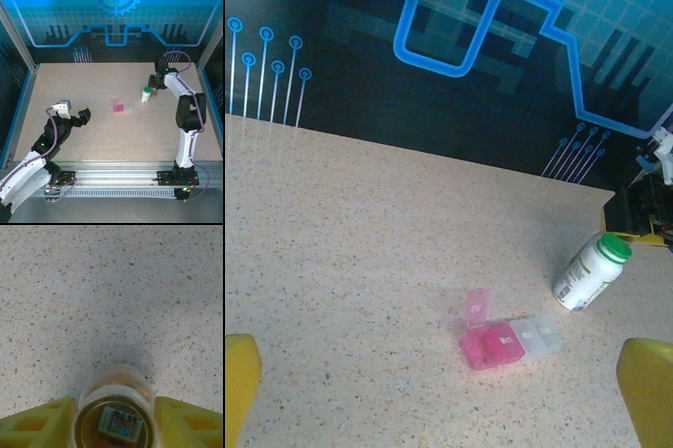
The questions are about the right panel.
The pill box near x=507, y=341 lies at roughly 37.1 centimeters from the camera.
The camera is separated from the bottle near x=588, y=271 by 44.7 centimeters.
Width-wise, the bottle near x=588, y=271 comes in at 5.2 centimeters.
